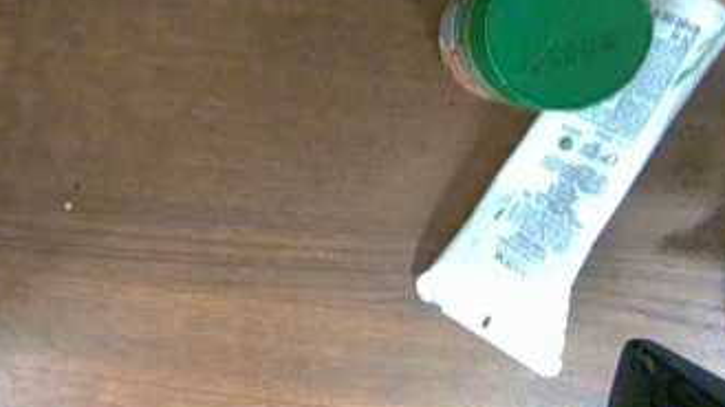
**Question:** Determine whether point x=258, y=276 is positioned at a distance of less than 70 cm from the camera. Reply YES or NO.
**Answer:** YES

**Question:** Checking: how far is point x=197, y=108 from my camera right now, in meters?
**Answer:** Depth: 0.36 m.

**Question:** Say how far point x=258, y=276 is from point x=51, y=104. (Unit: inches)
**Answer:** Around 5 in.

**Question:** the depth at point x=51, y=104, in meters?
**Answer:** That's 0.35 m.

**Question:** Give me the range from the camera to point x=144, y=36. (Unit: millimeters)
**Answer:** Looks like 345 mm.

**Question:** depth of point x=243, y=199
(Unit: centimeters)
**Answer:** 37 cm.

